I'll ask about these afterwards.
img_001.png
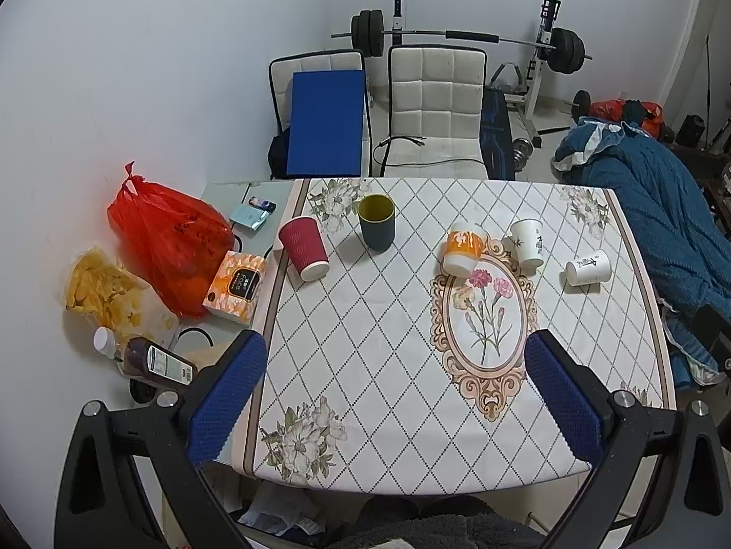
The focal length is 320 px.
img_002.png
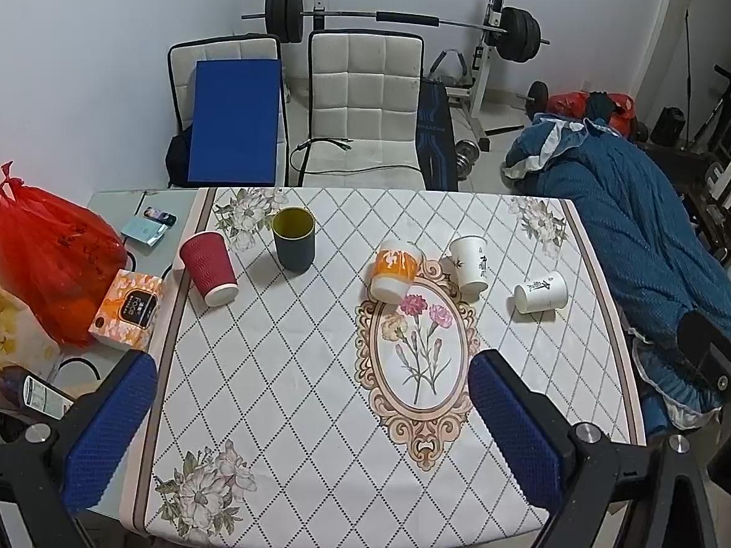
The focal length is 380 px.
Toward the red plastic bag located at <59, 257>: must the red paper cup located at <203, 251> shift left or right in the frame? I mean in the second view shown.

Left

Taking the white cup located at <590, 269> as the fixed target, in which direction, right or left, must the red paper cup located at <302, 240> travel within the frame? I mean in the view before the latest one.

Right

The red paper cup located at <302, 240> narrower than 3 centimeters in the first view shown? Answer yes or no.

No

